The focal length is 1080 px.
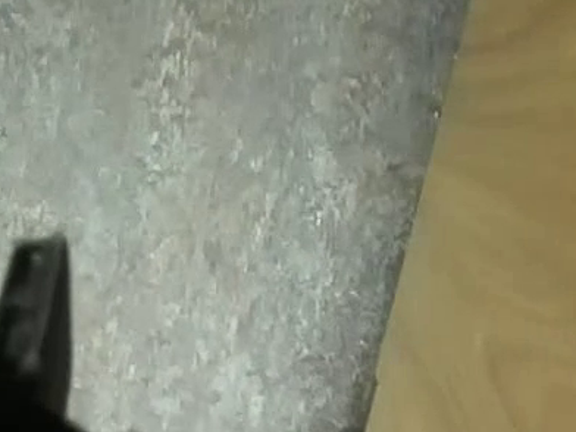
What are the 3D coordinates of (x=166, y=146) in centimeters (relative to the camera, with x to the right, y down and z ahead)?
(-10.1, -5.8, 88.2)

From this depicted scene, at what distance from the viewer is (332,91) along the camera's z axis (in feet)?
2.883

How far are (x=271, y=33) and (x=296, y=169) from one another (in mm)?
113

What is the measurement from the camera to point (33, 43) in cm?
87.4

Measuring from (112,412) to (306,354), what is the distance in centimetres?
16.9

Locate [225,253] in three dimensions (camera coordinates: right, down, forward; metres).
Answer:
(-0.053, 0.030, 0.891)

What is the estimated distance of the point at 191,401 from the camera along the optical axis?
90.2cm

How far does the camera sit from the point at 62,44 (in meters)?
0.874

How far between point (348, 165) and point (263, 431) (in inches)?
9.02

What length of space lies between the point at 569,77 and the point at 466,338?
0.156 meters

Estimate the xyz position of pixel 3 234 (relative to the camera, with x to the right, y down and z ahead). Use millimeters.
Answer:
(-240, 16, 889)

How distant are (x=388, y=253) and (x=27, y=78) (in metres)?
0.330

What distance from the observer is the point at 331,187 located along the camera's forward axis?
34.87 inches

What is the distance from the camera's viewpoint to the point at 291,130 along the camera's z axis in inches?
34.70

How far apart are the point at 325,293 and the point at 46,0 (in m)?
0.333

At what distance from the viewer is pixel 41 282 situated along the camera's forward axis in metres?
0.141

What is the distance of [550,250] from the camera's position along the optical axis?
0.527m

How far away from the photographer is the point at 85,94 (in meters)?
0.878
